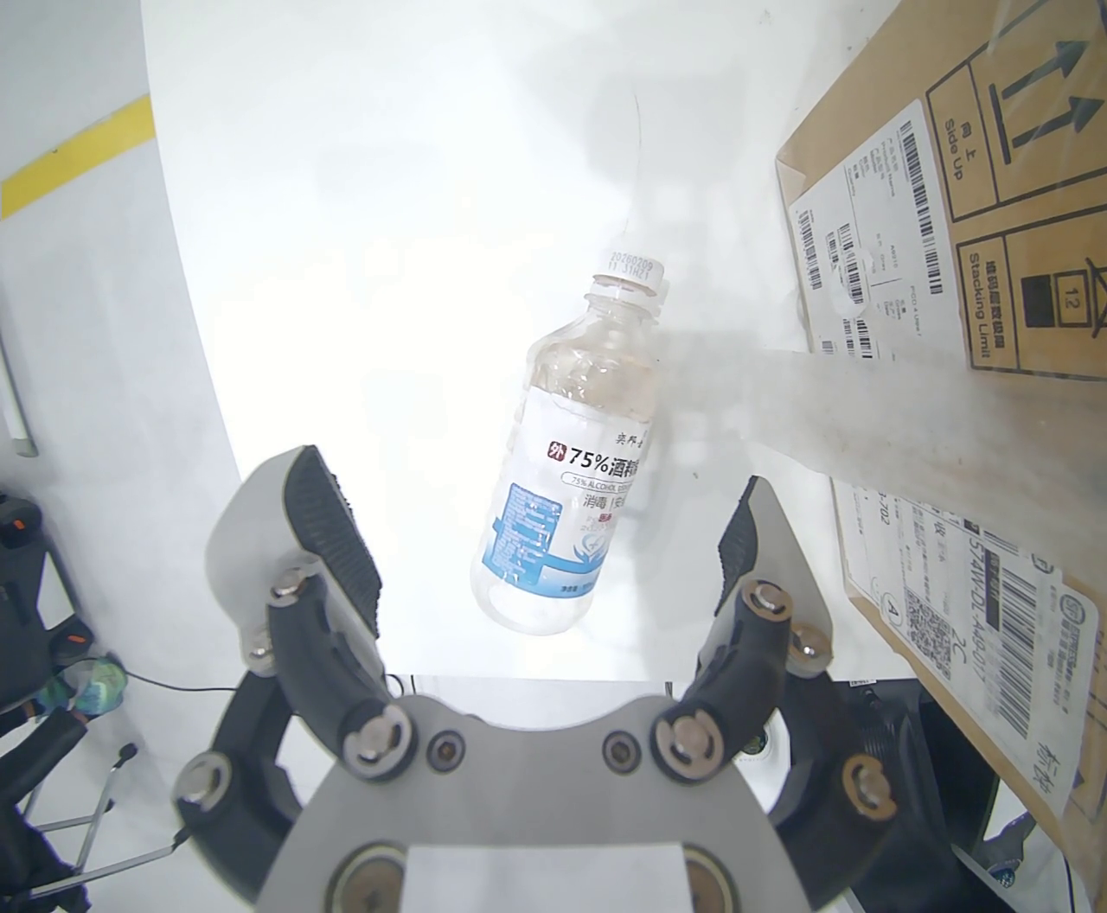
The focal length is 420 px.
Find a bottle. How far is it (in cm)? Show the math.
Pixel: (564, 485)
Endpoints: (526, 634), (626, 255)
Span in the image = √((626 - 526)² + (634 - 255)²) = 392 px
Actual span ≈ 17.4 cm
Depth = focal length · actual span / span in the image = 420 · 17.4 / 392 = 18.6 cm
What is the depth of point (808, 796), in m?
0.063
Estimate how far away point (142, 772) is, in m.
1.465
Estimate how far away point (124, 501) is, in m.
1.097
